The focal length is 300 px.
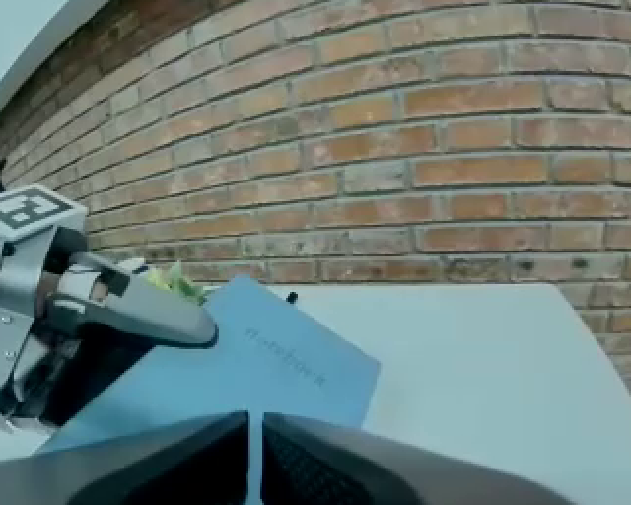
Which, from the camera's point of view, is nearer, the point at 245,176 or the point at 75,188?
the point at 245,176

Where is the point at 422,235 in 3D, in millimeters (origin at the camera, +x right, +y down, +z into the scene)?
(199, -32, 552)

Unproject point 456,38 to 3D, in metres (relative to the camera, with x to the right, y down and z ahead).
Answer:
(0.237, -0.342, 0.419)

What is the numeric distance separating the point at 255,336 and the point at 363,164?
41.7cm

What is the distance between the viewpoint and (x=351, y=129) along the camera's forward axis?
0.519m

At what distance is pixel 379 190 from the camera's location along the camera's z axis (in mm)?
545

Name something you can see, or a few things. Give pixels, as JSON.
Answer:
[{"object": "blue notebook", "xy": [294, 361]}]

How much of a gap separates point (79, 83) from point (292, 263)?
79.0 cm

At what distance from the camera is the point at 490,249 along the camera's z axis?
1.726ft

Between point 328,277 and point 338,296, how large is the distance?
15.7 centimetres

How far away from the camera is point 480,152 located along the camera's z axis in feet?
1.559

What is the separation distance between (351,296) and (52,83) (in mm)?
1072

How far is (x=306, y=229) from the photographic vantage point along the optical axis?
61.2 cm

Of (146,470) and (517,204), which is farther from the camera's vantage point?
(517,204)

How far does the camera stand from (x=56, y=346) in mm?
140

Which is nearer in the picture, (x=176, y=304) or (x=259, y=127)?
(x=176, y=304)

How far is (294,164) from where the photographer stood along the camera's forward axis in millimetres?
570

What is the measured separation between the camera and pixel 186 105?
0.581m
